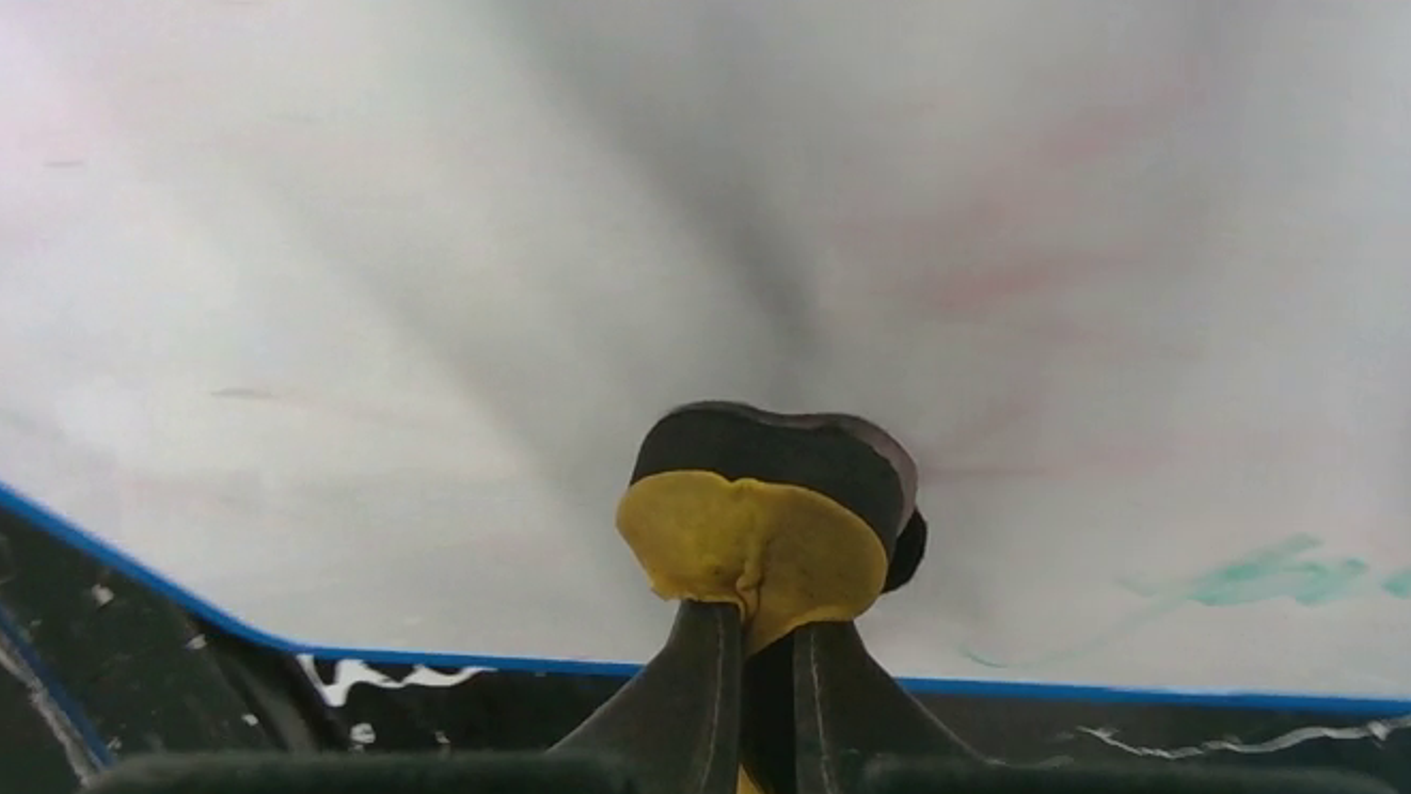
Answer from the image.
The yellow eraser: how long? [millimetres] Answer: I'd guess 32 mm.
